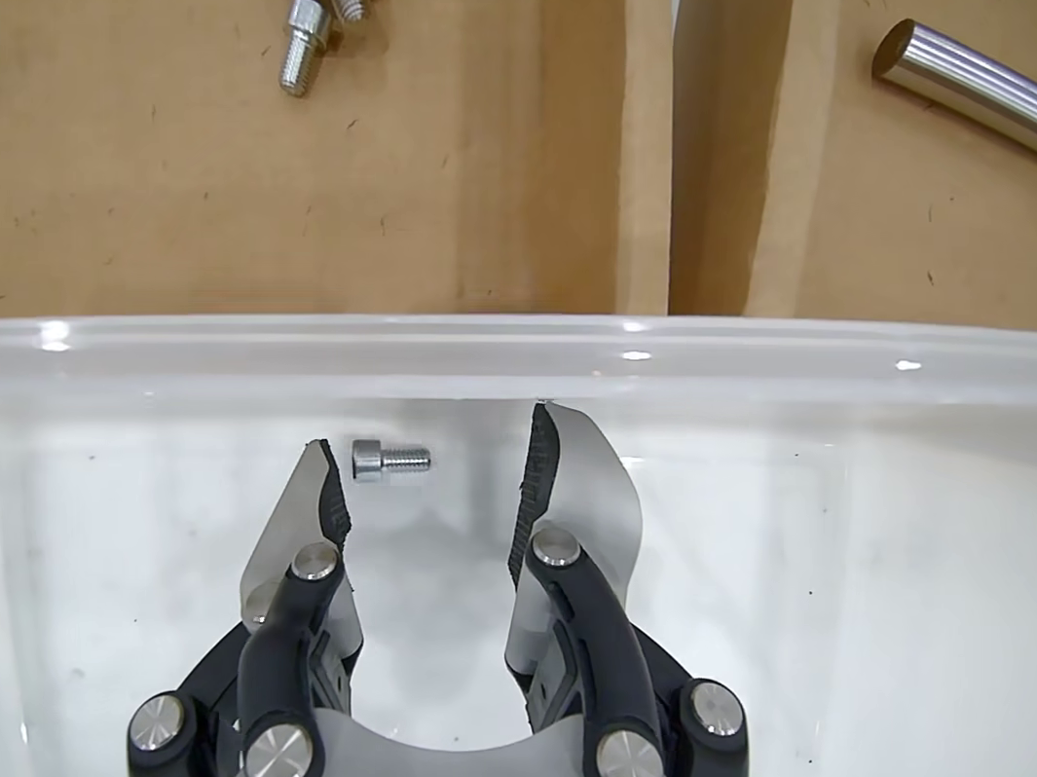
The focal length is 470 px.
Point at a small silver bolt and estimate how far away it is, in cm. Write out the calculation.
Pixel: (390, 462)
Edge pixels: (351, 460), (431, 460)
Span in the image = 431 - 351 = 80 px
Actual span ≈ 2.3 cm
Depth = focal length * actual span / span in the image = 470 * 2.3 / 80 = 13.5 cm
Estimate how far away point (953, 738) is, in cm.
14.7
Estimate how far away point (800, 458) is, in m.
0.140
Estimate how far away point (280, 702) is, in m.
0.063
